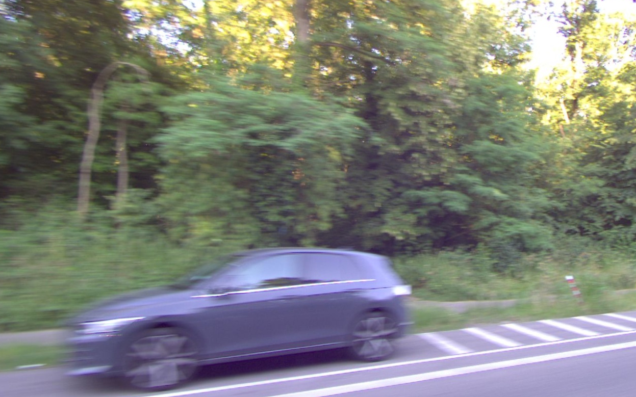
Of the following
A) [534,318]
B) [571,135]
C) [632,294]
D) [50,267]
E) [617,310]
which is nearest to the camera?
[534,318]

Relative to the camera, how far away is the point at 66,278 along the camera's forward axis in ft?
34.9

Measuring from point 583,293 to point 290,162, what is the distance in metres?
8.52

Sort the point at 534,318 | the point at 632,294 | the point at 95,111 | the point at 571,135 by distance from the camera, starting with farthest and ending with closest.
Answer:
1. the point at 571,135
2. the point at 95,111
3. the point at 632,294
4. the point at 534,318

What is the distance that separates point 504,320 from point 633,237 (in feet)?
47.5

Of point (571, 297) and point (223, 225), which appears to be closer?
point (571, 297)

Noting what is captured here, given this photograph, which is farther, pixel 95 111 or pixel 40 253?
pixel 95 111

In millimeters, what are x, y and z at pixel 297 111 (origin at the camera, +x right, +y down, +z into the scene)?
(-470, -1980, 12292)

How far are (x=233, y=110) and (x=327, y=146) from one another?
9.55ft

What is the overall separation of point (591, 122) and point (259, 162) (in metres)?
21.7

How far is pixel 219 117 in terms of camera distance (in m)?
13.2

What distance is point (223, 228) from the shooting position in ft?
46.8

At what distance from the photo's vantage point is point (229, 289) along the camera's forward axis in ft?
18.8

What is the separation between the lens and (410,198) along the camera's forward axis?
1830cm

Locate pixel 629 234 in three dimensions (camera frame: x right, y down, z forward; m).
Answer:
(14.92, 1.60, 22.53)

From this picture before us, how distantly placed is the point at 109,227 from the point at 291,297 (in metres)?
10.4

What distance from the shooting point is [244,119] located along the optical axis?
1308 cm

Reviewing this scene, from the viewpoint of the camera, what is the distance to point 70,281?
10.7m

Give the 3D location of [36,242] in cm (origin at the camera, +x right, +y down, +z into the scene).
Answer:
(-595, 93, 1141)

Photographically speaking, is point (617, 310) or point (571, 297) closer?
point (617, 310)

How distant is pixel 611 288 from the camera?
38.0 ft

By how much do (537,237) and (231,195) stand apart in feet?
35.7

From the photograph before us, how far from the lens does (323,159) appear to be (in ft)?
49.9
